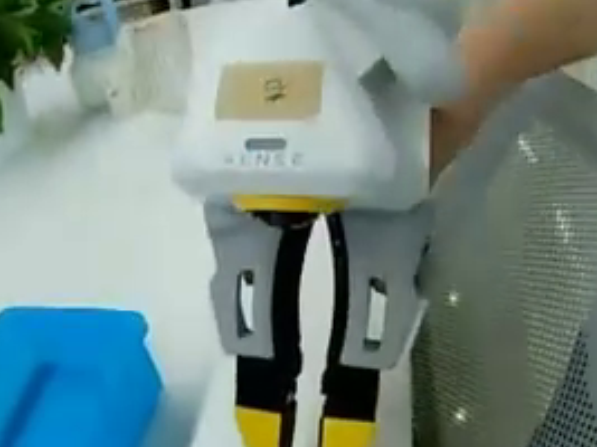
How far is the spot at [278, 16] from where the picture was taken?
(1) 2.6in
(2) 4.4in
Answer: 2
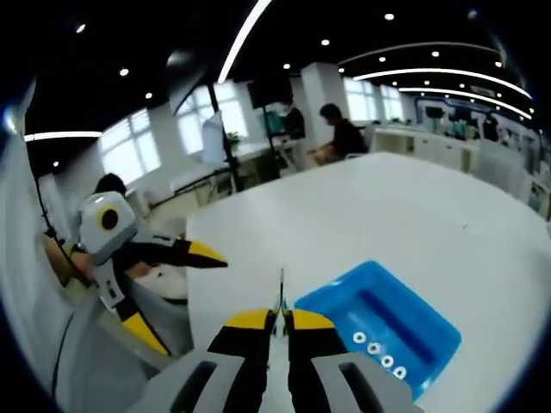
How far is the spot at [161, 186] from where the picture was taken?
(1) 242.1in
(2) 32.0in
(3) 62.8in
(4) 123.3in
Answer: 4
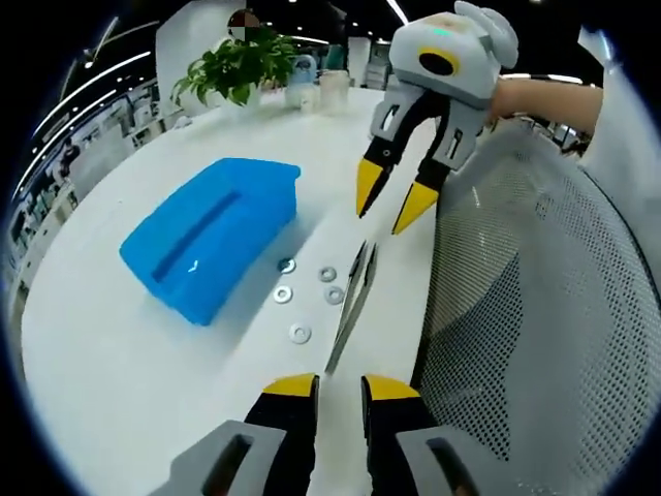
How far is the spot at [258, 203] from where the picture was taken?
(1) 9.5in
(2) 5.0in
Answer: 1
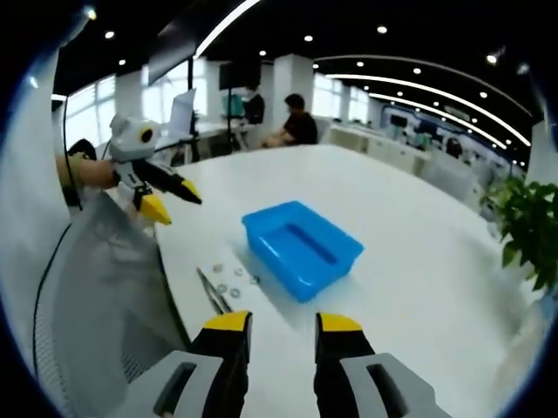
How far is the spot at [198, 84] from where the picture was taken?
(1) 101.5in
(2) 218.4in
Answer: 1
